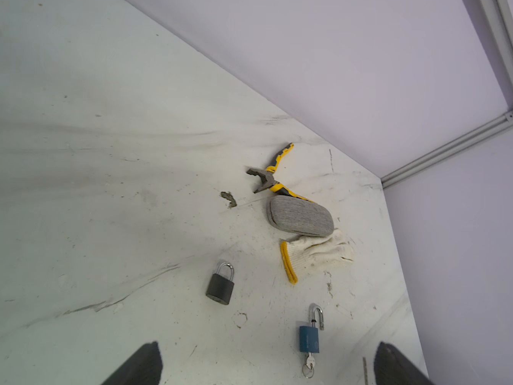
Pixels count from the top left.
Answer true or false: the dark grey padlock at 220,287 is to the left of the white work glove. -> true
If tape were laid horizontally from the left edge of the picture, which would it reach only using more tape, the dark grey padlock at 220,287 or the white work glove? -> the white work glove
